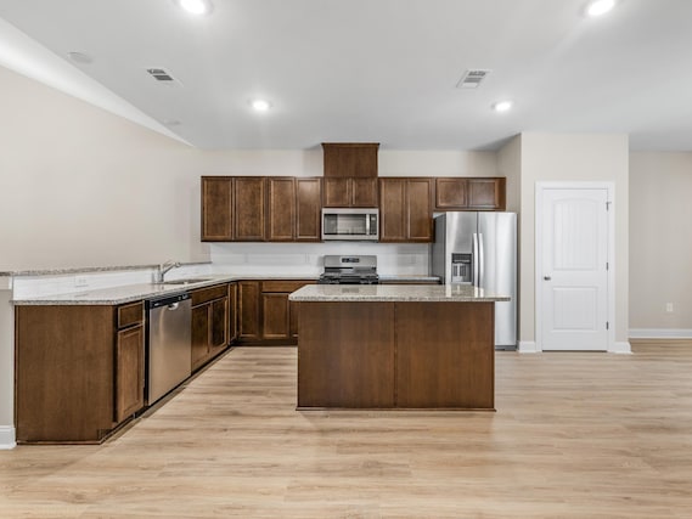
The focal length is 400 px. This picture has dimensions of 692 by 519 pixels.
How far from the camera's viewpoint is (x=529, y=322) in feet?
15.7

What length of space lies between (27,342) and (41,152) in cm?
455

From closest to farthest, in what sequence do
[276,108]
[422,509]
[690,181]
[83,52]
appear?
[422,509]
[83,52]
[276,108]
[690,181]

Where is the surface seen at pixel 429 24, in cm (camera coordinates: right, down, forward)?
(54, -151, 255)

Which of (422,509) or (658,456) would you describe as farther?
(658,456)

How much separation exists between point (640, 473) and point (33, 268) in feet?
23.5

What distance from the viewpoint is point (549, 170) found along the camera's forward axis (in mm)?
4795

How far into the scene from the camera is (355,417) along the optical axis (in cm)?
285

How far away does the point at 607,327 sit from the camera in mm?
4763

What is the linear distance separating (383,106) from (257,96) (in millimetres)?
1235

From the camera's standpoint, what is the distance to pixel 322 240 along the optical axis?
5.37m

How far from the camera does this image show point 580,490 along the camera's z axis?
1.92 meters

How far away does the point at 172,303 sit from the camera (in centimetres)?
328

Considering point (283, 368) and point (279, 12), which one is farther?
point (283, 368)

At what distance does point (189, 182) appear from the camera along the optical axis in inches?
226

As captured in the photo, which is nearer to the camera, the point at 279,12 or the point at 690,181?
the point at 279,12

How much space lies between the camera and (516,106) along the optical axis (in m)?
3.93

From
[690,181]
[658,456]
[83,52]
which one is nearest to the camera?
[658,456]

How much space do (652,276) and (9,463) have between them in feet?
23.3

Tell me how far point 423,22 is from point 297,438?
2.77 m

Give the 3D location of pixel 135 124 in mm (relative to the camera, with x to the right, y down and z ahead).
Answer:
(-2988, -1921, 5771)

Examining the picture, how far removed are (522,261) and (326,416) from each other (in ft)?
10.5

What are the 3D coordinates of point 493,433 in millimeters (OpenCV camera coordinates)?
(964, 1137, 2569)
